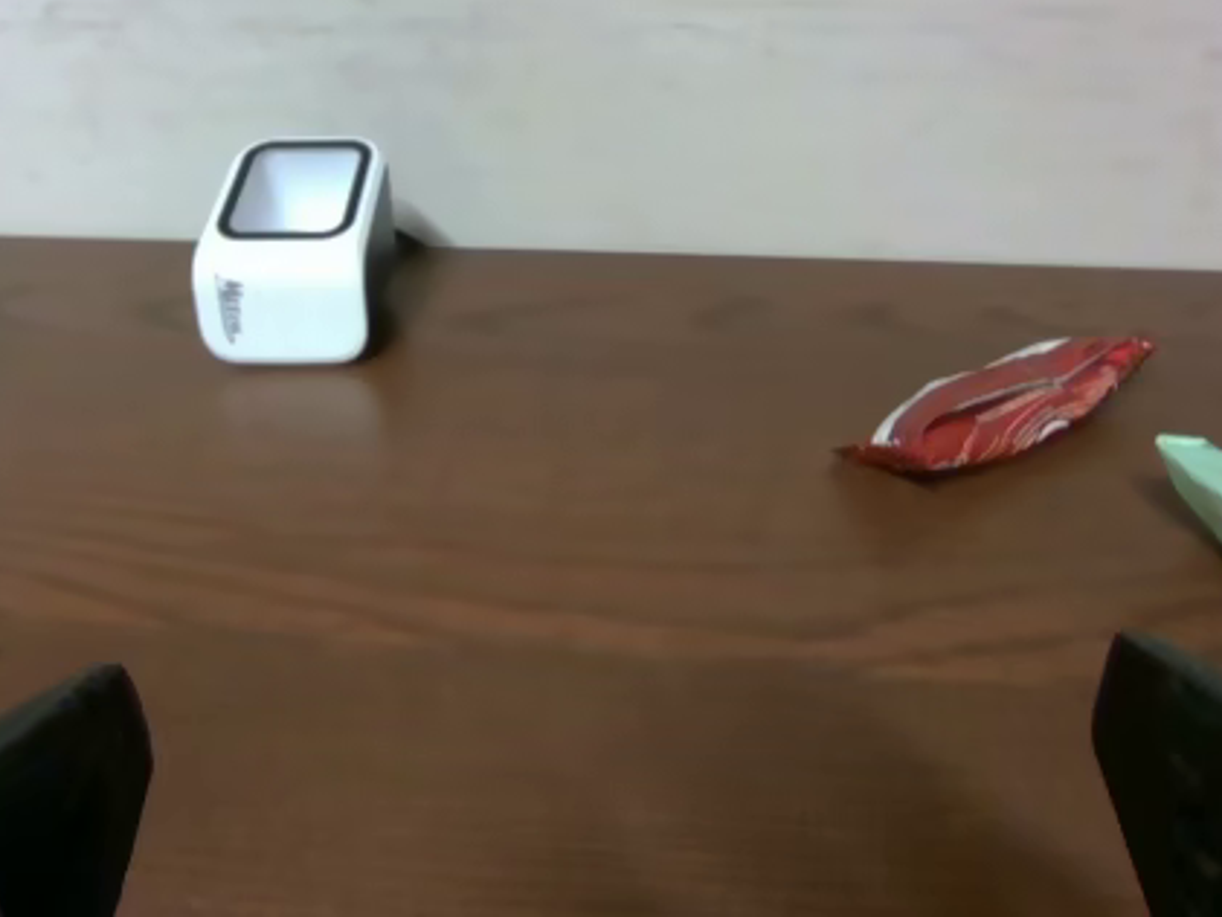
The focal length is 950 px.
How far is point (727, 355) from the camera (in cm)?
49.7
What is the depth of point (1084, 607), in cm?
33.4
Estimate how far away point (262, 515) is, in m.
0.385
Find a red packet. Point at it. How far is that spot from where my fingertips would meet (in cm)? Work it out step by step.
Where the fingertips would meet: at (599, 736), depth ≈ 9.5 cm
Red packet: at (994, 410), depth ≈ 40.4 cm
Ahead = object depth - fingertip depth = 40.4 - 9.5 = 30.9 cm
Right of the fingertips ≈ 16.9 cm
Down from the fingertips ≈ -2.6 cm
Total distance = sqrt(ahead^2 + right^2 + down^2) = sqrt(30.9^2 + 16.9^2 + (-2.6)^2) = 35.3 cm
